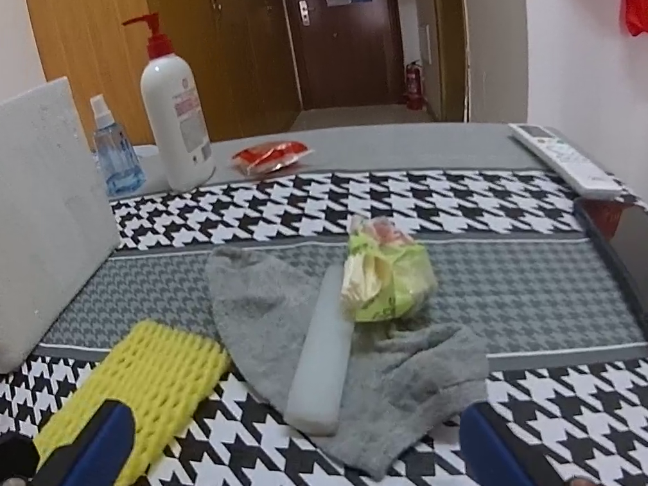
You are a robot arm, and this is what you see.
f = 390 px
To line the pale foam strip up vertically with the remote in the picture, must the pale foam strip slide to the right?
yes
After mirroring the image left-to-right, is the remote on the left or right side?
left
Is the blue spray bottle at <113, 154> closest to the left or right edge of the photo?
left
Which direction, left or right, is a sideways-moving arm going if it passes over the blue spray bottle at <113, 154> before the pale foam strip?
right
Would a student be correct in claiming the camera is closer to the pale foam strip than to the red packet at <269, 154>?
yes
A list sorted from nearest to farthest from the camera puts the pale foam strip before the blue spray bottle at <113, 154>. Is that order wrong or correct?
correct
